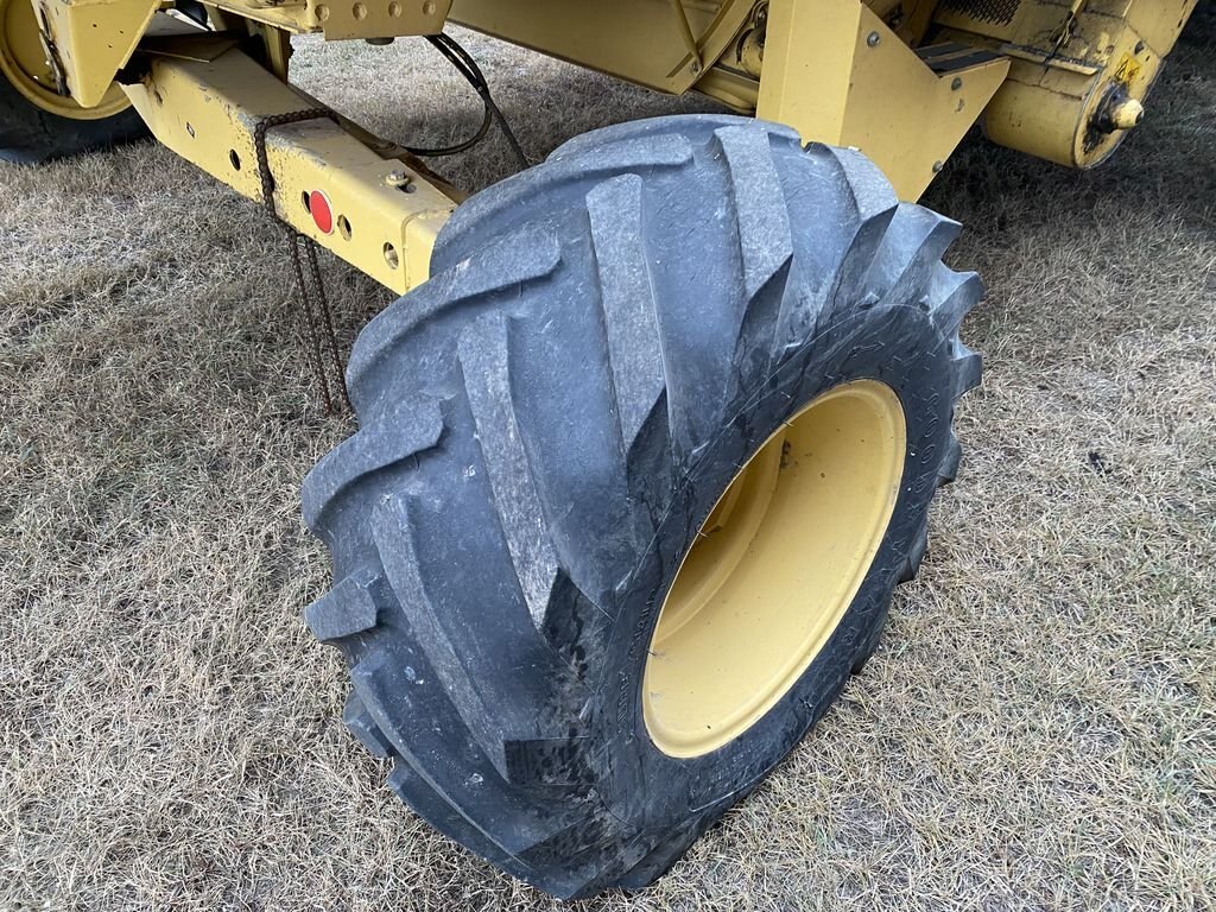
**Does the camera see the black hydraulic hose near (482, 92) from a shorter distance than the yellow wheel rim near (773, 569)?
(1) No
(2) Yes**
1

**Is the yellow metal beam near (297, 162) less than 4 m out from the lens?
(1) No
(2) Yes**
2

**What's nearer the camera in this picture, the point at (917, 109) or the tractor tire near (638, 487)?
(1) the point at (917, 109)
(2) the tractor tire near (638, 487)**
2

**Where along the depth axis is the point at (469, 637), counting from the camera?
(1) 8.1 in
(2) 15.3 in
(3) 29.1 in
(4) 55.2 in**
4

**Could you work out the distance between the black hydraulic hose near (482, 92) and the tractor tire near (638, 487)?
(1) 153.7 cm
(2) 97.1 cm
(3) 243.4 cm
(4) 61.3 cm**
1

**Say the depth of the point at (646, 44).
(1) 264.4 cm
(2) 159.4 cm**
1

